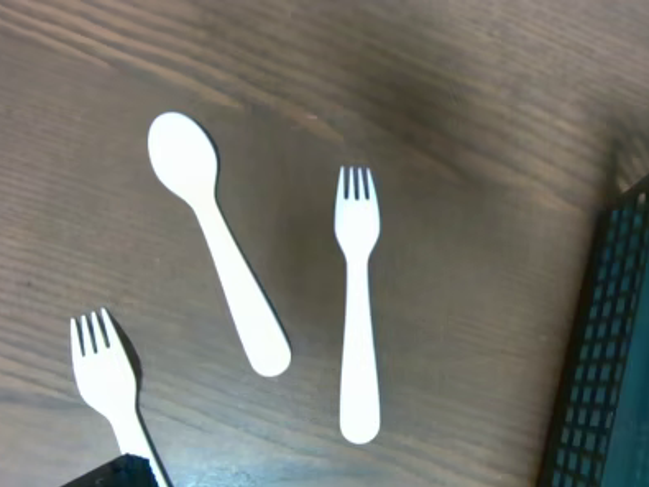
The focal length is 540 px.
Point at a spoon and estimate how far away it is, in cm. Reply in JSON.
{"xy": [183, 153], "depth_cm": 30.1}
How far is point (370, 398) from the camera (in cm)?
30.4
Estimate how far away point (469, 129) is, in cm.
33.7
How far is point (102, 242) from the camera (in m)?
0.29
